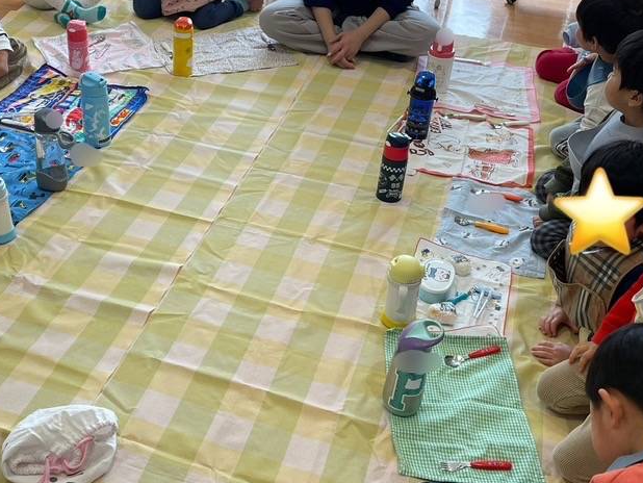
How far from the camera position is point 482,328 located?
2229 mm

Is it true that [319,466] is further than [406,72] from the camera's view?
No

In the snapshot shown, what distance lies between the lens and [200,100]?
122 inches

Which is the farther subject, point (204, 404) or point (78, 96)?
point (78, 96)

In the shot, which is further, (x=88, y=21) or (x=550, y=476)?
(x=88, y=21)

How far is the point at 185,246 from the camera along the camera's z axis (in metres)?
2.40

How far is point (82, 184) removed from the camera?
2.60 meters

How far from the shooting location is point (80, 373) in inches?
77.9

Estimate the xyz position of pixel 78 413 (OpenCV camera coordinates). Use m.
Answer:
(-0.52, 0.37, 1.78)

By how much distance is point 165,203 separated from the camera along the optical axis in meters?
2.56

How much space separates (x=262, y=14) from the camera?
3468mm

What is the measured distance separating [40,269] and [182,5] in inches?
68.7

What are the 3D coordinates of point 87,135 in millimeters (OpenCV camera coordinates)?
(-788, -355, 2759)

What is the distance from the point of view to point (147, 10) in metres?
3.64

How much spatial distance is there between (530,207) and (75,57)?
5.84 ft

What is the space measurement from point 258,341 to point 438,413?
470 millimetres

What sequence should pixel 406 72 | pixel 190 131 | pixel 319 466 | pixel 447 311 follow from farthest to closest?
pixel 406 72 > pixel 190 131 > pixel 447 311 > pixel 319 466

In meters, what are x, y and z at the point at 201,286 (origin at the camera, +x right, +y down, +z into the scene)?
(-0.33, 0.12, 2.27)

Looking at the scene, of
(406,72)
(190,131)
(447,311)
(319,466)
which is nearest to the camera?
(319,466)

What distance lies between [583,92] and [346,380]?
169 centimetres

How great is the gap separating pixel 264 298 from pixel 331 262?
25cm

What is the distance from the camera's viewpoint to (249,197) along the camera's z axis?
103 inches

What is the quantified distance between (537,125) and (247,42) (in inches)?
49.0
